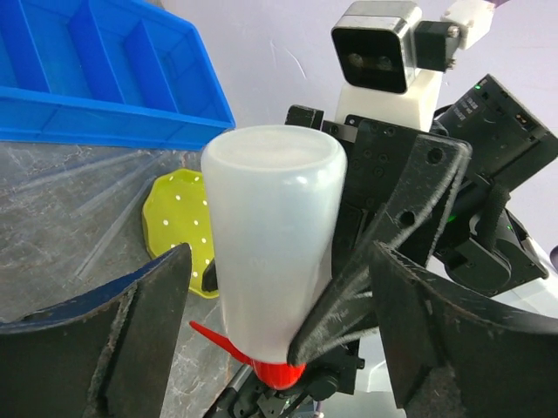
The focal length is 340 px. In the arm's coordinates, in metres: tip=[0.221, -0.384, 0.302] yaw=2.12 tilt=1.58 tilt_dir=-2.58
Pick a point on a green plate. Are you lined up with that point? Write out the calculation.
Green plate: at (175, 212)
Going straight down, the gripper lands at: (280, 252)
Gap right in the picture ≈ 0.078 m (measured parallel to the ground, though from here the point appears left of the landing spot)
Gap up in the picture ≈ 0.224 m
Picture right, in the arm's axes = (cos(yaw), sin(yaw)) = (cos(2.12), sin(2.12)) = (-0.522, 0.853)
Picture up, in the arm's axes = (-sin(yaw), cos(yaw)) = (-0.853, -0.522)
Move = gap right * picture right + gap up * picture up = 0.078 * (-0.522, 0.853) + 0.224 * (-0.853, -0.522) = (-0.232, -0.050) m
Target = tip + move = (0.221, -0.384) + (-0.232, -0.050) = (-0.011, -0.434) m
Length of the move = sqrt((-0.232)^2 + (-0.050)^2) = 0.237 m
Lined up (within 0.02 m)? 0.237 >= 0.02, so no
